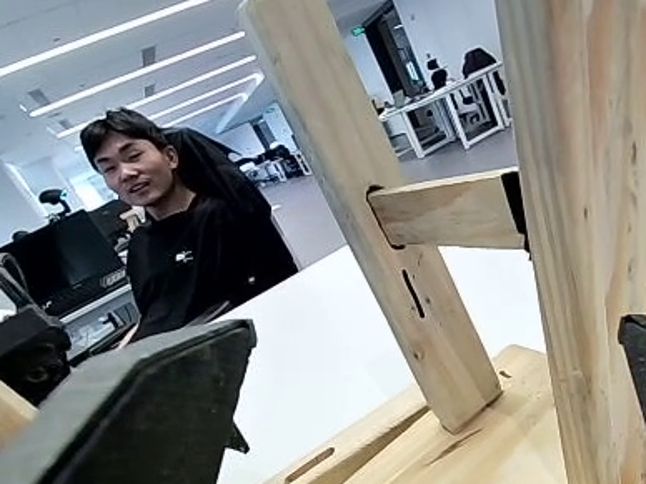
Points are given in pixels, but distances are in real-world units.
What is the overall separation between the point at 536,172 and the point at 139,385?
0.083m

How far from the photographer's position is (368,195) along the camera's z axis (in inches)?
8.16

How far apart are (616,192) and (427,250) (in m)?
0.120

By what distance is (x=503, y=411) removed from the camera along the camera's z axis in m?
0.221

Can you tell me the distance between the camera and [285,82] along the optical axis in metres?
0.207

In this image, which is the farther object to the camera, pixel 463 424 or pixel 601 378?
pixel 463 424

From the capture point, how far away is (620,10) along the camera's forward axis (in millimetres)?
91

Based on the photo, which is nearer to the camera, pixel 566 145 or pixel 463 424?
pixel 566 145

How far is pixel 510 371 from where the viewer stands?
0.814ft

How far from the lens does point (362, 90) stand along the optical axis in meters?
0.212

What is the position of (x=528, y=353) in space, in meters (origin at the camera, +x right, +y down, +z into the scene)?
(0.111, 0.060, 0.256)

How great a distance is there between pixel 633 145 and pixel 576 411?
0.071 metres

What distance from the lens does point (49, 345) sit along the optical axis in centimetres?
26.4

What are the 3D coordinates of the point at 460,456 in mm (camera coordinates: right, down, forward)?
(60, 96, 210)

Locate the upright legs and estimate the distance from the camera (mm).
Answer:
[583, 197], 99 mm

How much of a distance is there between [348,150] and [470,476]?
5.65 inches

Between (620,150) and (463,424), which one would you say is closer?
(620,150)

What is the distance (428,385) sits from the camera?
22.4 cm
